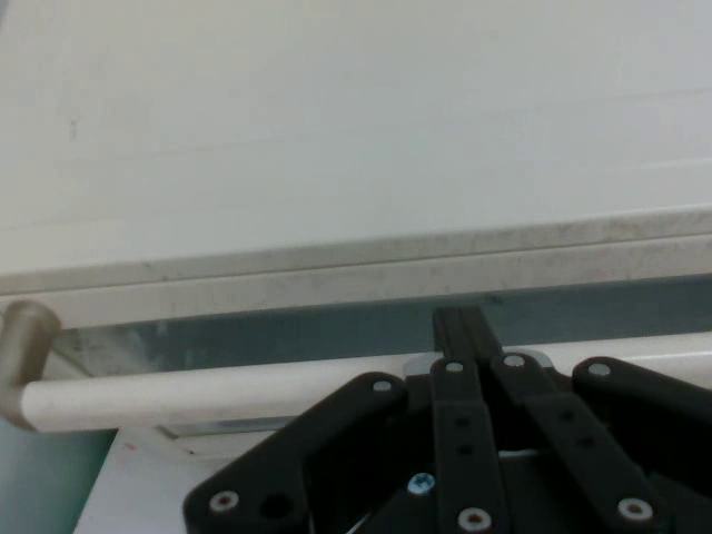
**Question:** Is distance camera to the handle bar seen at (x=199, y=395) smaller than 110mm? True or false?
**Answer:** False

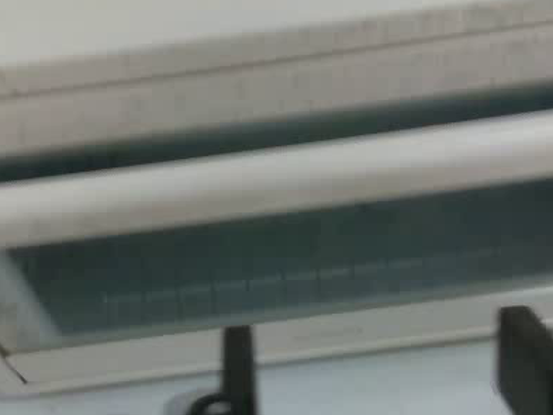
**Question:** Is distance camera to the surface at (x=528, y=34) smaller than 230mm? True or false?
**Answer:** False

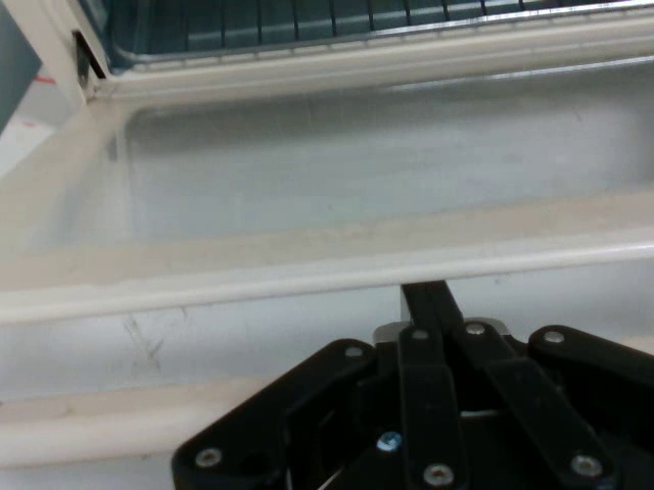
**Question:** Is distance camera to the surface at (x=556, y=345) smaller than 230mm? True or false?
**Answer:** True

